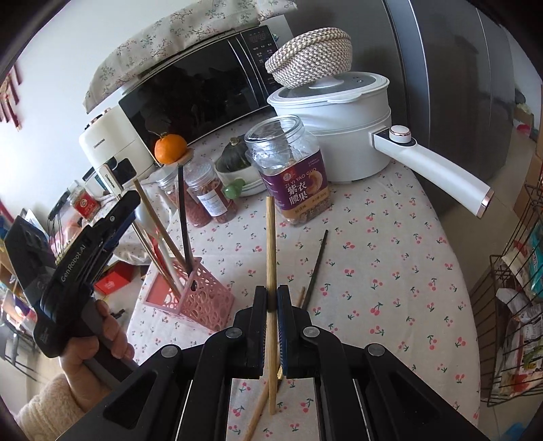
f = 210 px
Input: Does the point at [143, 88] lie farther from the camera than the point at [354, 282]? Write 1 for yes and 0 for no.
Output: 1
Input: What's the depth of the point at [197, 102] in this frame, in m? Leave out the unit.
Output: 0.438
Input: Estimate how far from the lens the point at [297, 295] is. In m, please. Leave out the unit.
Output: 0.276
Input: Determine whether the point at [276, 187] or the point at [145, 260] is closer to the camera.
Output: point at [276, 187]
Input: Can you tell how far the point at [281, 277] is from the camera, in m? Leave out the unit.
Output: 0.302
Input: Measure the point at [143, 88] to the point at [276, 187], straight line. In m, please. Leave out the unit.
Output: 0.464
